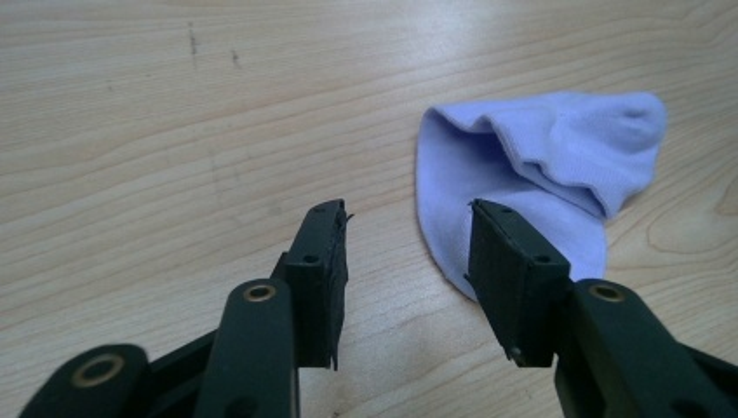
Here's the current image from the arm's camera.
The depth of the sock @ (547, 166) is 14.8 cm.
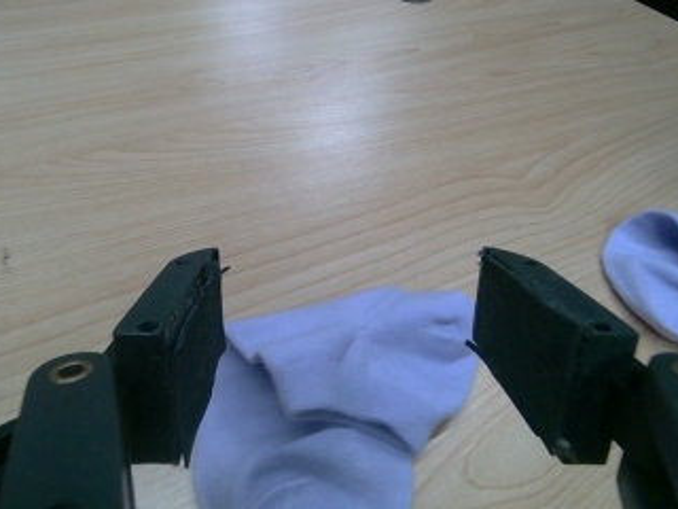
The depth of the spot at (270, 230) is 23.7 cm.
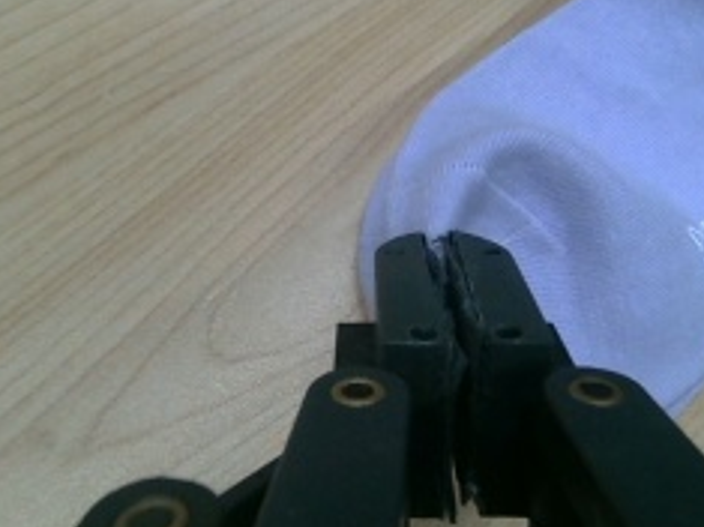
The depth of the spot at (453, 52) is 16.8 cm.
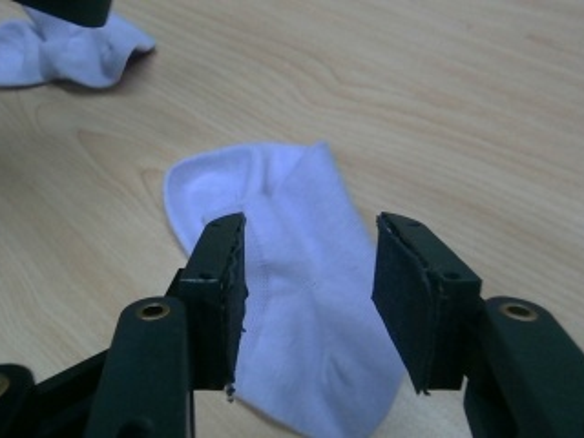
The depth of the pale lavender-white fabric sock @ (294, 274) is 16.1 cm.
